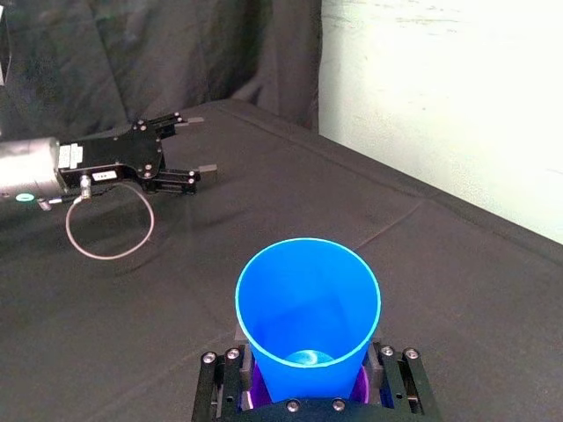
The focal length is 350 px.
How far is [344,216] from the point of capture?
44.9 cm

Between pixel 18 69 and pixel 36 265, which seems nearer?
pixel 36 265

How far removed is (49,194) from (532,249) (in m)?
0.511

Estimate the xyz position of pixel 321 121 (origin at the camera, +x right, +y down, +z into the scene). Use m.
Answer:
(0.112, -0.291, 1.062)

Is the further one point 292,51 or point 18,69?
point 292,51

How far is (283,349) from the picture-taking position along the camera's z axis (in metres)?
0.195

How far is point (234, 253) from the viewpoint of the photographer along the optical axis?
405 millimetres

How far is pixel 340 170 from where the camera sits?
1.776 feet

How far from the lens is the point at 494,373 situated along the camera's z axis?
0.275 m

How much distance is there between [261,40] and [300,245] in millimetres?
798

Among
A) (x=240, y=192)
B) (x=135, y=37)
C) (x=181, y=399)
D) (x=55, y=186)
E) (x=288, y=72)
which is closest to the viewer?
(x=181, y=399)

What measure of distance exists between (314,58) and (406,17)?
21.1 cm

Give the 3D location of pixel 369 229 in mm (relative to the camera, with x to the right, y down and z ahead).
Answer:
(104, 15, 426)

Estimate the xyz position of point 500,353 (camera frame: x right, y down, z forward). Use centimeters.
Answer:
(18.1, 11.5, 28.8)

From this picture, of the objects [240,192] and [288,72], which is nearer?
[240,192]

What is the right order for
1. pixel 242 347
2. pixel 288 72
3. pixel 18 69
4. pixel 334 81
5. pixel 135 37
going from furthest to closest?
pixel 334 81
pixel 288 72
pixel 135 37
pixel 18 69
pixel 242 347

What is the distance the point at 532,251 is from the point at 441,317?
15.3 cm

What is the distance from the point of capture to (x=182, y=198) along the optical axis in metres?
0.505

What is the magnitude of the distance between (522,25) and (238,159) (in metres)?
0.508

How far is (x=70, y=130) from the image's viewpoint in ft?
2.378

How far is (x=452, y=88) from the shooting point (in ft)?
2.255

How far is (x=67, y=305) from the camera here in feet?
1.171

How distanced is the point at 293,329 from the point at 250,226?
0.264m
